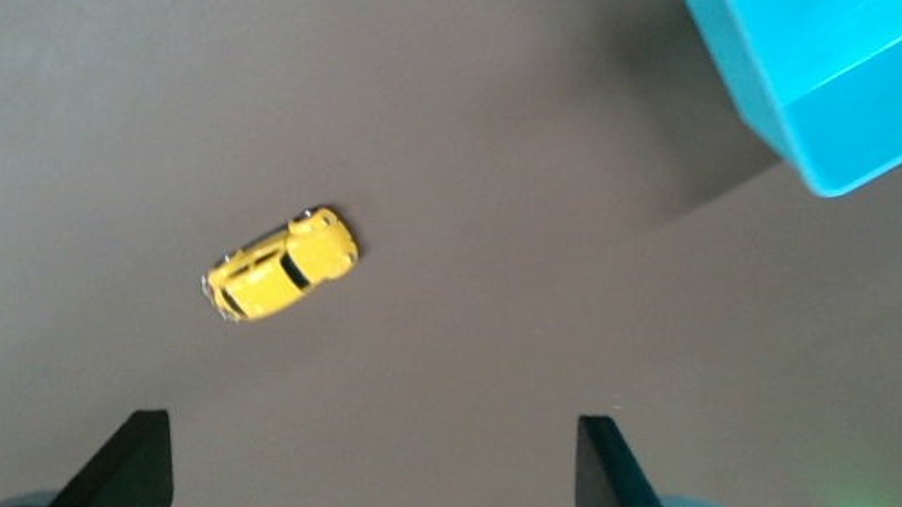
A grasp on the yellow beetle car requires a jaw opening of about 4.7cm.
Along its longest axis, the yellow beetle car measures 11.1cm.
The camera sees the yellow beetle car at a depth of 46.2cm.
